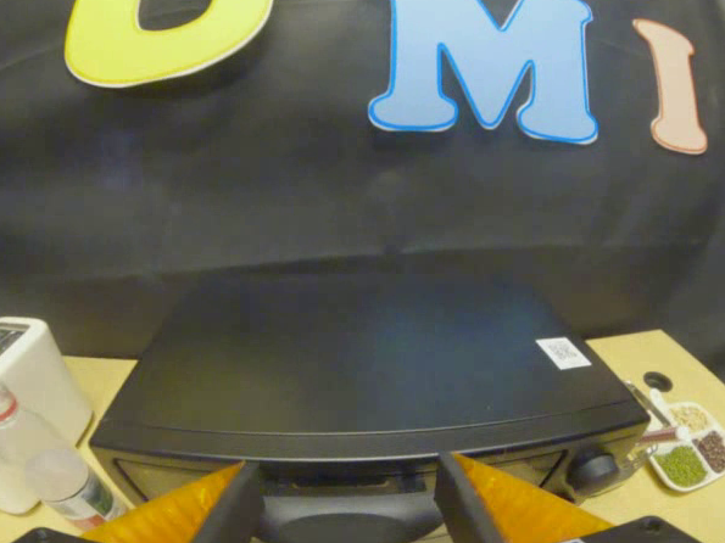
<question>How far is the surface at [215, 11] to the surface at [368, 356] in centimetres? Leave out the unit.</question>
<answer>48.0</answer>
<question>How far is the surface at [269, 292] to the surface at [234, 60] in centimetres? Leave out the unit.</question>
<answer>32.4</answer>
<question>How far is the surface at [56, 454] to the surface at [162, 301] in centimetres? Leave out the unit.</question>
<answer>33.8</answer>
